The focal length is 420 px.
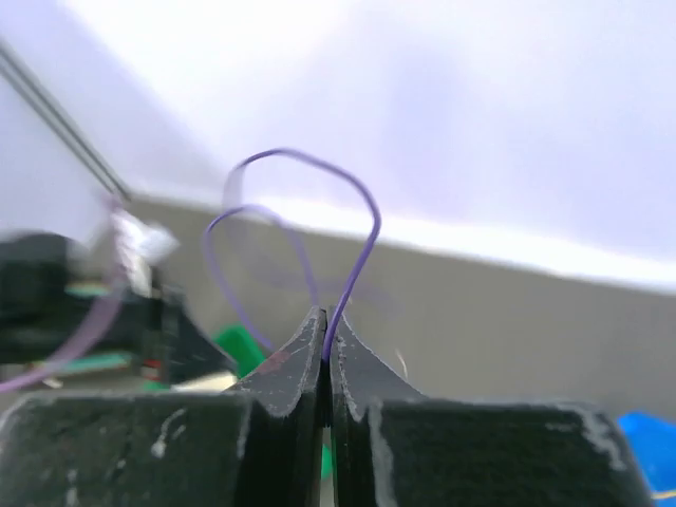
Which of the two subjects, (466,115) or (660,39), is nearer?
(660,39)

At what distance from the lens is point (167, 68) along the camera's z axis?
0.61 meters

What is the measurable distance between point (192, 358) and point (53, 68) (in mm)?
606

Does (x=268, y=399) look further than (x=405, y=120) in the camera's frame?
No

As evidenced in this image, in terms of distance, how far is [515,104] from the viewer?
47.5 centimetres

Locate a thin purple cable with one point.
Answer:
(376,224)

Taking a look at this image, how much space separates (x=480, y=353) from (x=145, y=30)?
642 millimetres

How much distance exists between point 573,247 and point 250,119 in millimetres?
536

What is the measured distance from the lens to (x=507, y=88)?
18.22 inches

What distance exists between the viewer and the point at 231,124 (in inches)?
26.05

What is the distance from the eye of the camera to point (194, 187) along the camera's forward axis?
2.805 ft

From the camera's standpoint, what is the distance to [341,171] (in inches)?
26.27

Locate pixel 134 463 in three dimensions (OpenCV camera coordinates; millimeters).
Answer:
(-15, 16, 31)

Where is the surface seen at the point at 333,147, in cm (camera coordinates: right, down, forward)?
(-0.7, -16.7, 63.1)

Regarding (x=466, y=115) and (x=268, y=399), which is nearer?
(x=268, y=399)

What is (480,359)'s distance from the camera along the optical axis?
1.870 feet

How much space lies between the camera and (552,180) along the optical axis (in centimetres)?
54.5

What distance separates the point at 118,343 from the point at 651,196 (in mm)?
637
